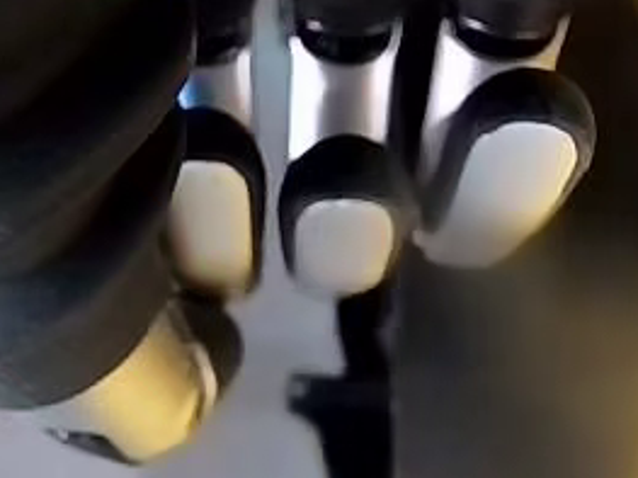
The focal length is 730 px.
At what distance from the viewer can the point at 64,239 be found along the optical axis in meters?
0.061

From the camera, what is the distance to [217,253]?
113mm

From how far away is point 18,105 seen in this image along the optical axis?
4.9 cm

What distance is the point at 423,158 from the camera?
0.121 m

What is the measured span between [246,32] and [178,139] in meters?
0.032

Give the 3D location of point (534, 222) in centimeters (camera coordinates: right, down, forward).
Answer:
(3.4, -0.2, 12.2)

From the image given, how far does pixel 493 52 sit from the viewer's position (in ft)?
0.345

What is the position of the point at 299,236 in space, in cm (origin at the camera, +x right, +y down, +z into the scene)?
(-0.3, 0.0, 11.7)

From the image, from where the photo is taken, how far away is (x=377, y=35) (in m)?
0.108

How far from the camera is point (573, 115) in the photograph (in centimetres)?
10.6

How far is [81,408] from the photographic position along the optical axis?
82 mm

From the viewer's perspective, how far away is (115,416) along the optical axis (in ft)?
0.289

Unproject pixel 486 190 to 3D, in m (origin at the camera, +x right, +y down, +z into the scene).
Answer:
(0.025, -0.007, 0.115)

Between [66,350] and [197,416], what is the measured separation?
0.047m
